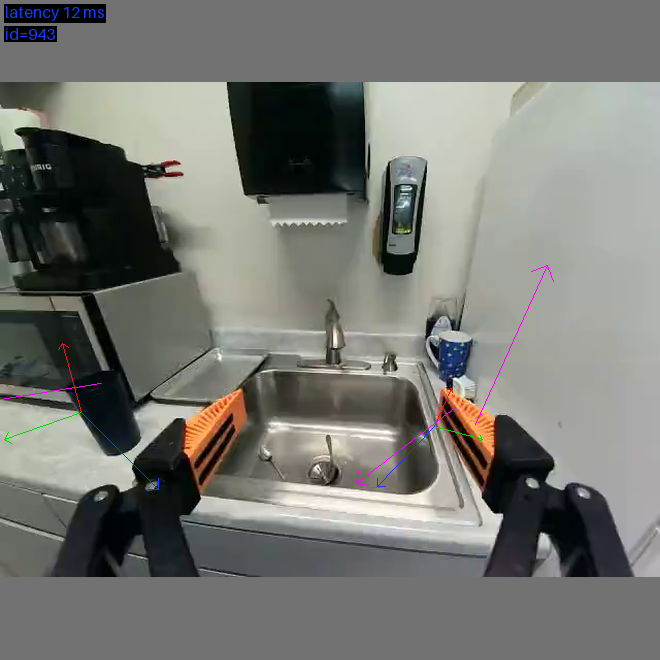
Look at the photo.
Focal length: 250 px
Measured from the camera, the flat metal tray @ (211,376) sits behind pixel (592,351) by 49.9cm.
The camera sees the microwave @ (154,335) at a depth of 69.1cm.
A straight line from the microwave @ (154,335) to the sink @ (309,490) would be 60.3cm long.
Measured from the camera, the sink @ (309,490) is 44.7cm away.
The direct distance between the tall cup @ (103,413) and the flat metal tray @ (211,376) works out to 33.6cm.
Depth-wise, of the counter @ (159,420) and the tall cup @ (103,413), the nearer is the tall cup.
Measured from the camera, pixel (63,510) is 48.6cm away.
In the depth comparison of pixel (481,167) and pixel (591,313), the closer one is pixel (591,313).
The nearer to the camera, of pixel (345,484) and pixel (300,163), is pixel (300,163).
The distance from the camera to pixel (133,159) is 78.0cm.
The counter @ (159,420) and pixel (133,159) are 83.9cm apart.
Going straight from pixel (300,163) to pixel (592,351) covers 62.9cm.
